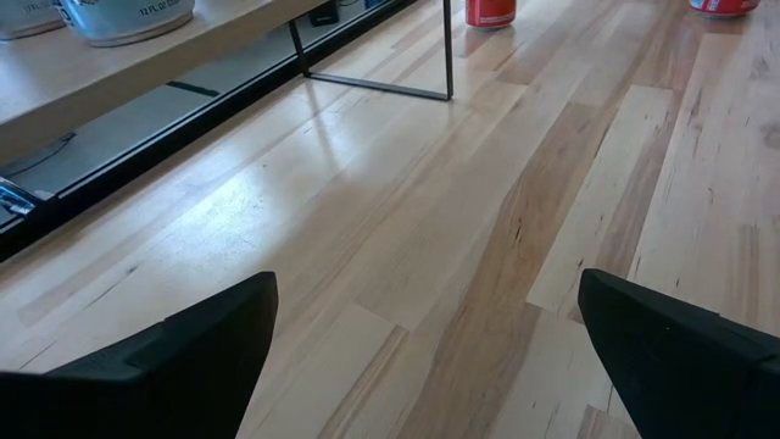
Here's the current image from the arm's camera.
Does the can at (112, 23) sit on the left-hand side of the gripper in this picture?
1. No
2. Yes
2. Yes
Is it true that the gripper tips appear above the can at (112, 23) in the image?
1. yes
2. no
2. no
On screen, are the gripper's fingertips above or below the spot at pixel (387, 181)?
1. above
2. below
2. below
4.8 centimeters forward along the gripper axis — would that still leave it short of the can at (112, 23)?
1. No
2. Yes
2. Yes
